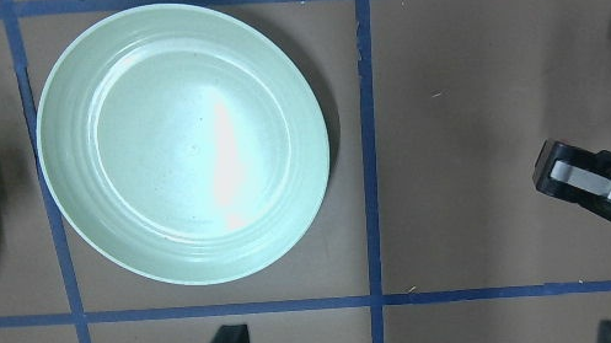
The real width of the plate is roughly 19.7 cm.
